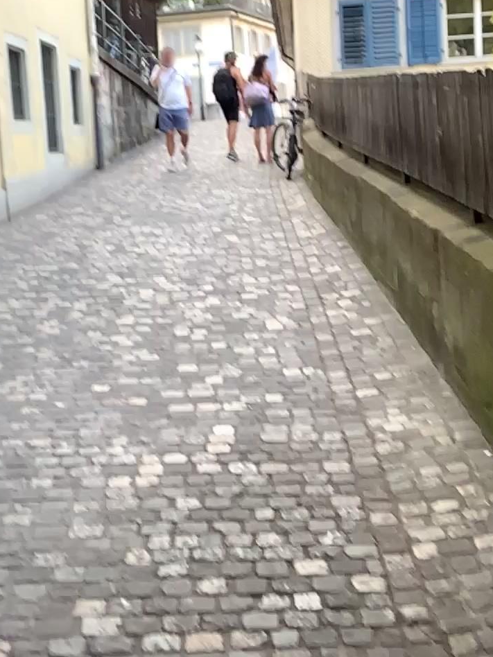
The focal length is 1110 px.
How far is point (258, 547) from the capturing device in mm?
3495

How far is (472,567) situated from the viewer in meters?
3.25

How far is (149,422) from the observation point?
4.67m

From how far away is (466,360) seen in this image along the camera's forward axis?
446 centimetres

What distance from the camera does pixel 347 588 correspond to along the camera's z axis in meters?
3.20

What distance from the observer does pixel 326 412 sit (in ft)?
15.4

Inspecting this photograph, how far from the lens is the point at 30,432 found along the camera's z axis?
459 cm

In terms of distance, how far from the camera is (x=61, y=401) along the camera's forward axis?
499 centimetres

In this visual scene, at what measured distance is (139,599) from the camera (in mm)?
3190
